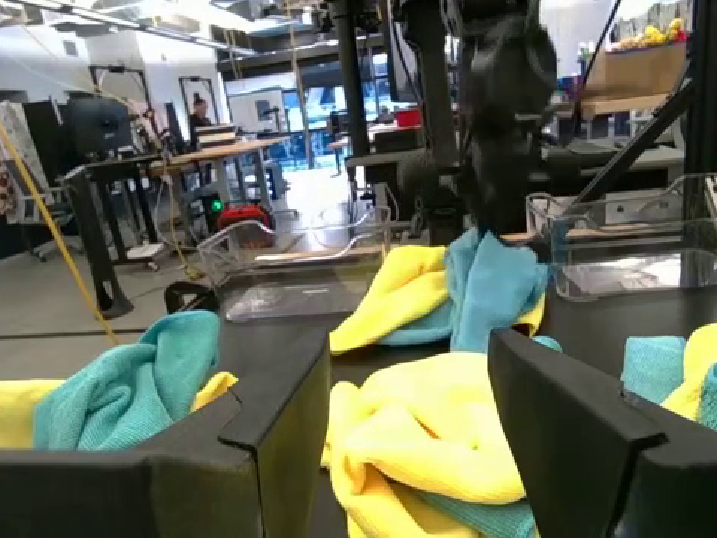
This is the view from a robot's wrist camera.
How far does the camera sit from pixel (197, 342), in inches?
Its depth is about 15.4 inches.
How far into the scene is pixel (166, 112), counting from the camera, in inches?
Maybe 190.0 inches.
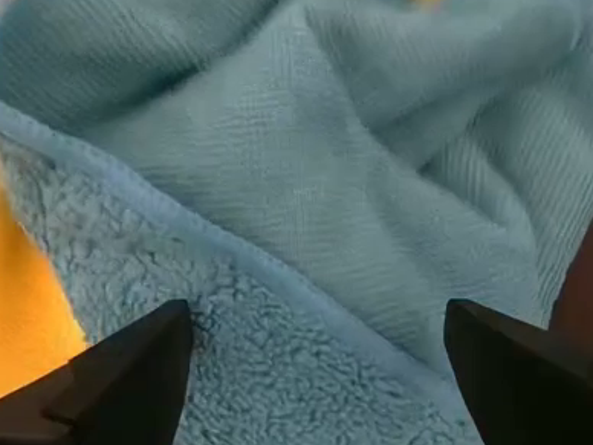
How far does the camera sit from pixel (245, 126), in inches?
Its depth is about 4.3 inches.
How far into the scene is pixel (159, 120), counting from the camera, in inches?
Maybe 4.4 inches.
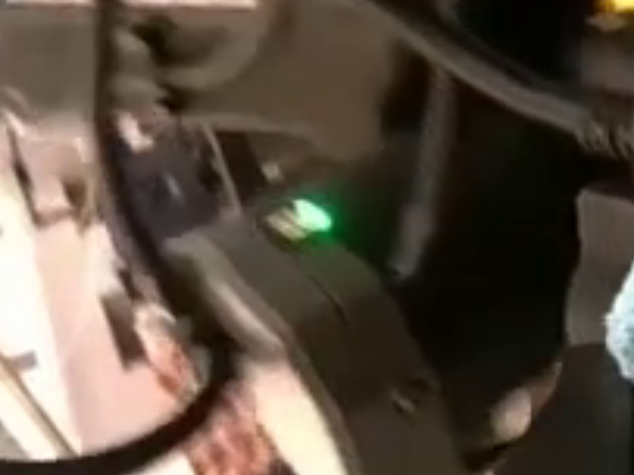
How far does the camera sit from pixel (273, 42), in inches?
Its depth is about 11.1 inches.
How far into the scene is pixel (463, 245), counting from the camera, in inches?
Maybe 7.9 inches.
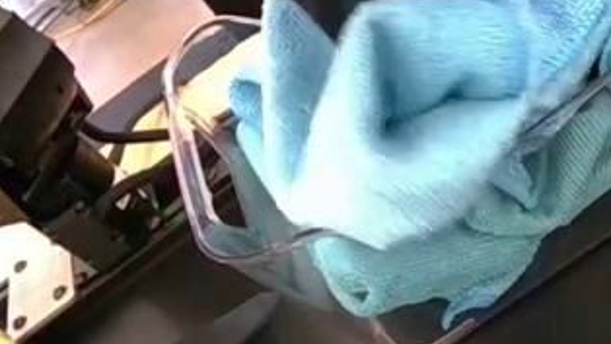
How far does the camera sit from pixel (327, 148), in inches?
Its depth is about 7.3 inches.
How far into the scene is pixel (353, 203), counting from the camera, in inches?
Maybe 6.9 inches.
